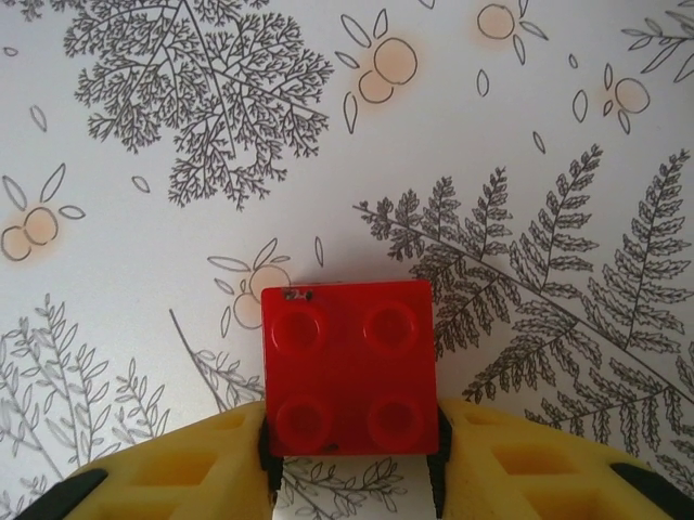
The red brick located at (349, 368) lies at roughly 8 cm from the camera.
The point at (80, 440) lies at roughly 10 cm from the camera.
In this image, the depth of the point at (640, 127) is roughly 9 cm.
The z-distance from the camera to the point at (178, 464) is 7 cm.
